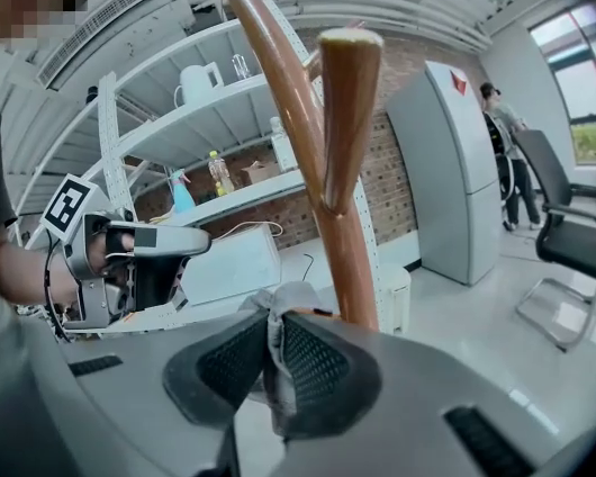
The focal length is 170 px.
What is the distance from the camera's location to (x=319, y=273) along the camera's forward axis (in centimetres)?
69.8

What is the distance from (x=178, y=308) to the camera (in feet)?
2.200

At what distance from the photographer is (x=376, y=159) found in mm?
1239

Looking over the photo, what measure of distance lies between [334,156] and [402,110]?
1477mm

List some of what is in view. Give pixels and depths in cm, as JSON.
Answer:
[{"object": "upward-slanting peg", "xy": [350, 102], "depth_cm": 4.1}]

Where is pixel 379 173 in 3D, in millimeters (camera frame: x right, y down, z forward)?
(666, -511, 1266)

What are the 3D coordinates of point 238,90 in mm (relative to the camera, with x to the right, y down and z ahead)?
(-208, -559, 483)

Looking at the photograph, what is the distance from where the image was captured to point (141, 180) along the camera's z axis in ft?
2.785

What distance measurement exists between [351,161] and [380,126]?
157.3 cm

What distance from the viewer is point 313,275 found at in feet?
2.320

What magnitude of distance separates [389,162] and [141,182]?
1938 millimetres

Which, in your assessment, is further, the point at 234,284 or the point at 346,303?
the point at 234,284

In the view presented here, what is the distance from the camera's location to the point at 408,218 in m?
1.360

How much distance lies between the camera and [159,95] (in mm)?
618

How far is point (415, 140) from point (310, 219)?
98.0 centimetres

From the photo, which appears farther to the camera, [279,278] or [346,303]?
[279,278]

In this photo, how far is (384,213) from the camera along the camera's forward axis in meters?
1.337

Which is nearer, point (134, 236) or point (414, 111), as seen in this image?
point (134, 236)
